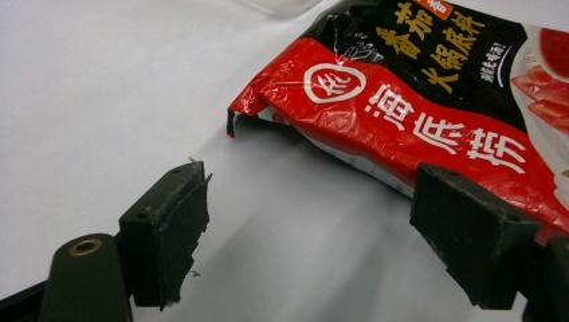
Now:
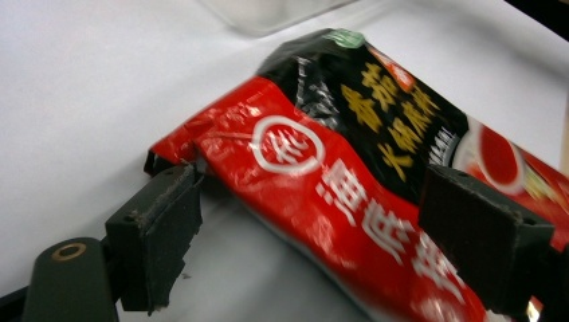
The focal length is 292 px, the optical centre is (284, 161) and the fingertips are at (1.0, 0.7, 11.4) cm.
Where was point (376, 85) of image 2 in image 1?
[411, 20]
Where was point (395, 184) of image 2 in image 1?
[442, 98]
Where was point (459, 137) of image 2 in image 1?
[516, 47]
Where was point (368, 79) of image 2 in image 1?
[402, 17]
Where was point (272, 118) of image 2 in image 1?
[317, 66]
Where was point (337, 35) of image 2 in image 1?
out of view
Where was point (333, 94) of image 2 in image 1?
[369, 35]
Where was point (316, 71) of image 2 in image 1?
[349, 22]
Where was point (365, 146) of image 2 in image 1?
[407, 72]
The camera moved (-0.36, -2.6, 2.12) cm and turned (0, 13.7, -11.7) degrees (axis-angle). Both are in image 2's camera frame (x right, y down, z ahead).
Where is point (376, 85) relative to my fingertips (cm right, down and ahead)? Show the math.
Same point in image 1: (411, 20)
Lens distortion: small
With the camera's turn undone = (411, 20) rotated by (0, -13.7, 11.7) degrees = (358, 51)
Shift in y = 51 − 85 = -34 px
Pixels from centre = 51 − 161 = -110 px
Depth = (focal length × move down − pixels from centre × move ahead) ÷ shift = (292 × (-2.6) − (-110) × 2.12) ÷ (-34) = (-759.2 − (-233.2)) ÷ (-34) = -526 ÷ (-34) = 15.5 cm
Right of the camera = (x − centre x) × depth ÷ focal length = (376 − 284) × 15.5 ÷ 292 = 4.9 cm
Down from the camera = (y − centre y) × depth ÷ focal length = (85 − 161) × 15.5 ÷ 292 = -4.0 cm
From the fingertips = (right, down, depth) − fingertips = (4.9, -4.0, 15.5) − (1.0, 0.7, 11.4) = (3.9, -4.7, 4.1) cm
Is that point where the fingertips would close? no
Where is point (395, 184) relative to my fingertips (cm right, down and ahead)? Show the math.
Same point in image 1: (442, 98)
Lens distortion: small
With the camera's turn undone = (442, 98) rotated by (0, -13.7, 11.7) degrees = (369, 127)
Shift in y = 127 − 184 = -57 px
Pixels from centre = 127 − 161 = -34 px
Depth = (focal length × move down − pixels from centre × move ahead) ÷ shift = (292 × (-2.6) − (-34) × 2.12) ÷ (-57) = (-759.2 − (-72.08)) ÷ (-57) = -687.12 ÷ (-57) = 12.1 cm
Right of the camera = (x − centre x) × depth ÷ focal length = (395 − 284) × 12.1 ÷ 292 = 4.6 cm
Down from the camera = (y − centre y) × depth ÷ focal length = (184 − 161) × 12.1 ÷ 292 = 1.0 cm
From the fingertips = (right, down, depth) − fingertips = (4.6, 1.0, 12.1) − (1.0, 0.7, 11.4) = (3.6, 0.3, 0.7) cm
Is that point where the fingertips would close? maybe
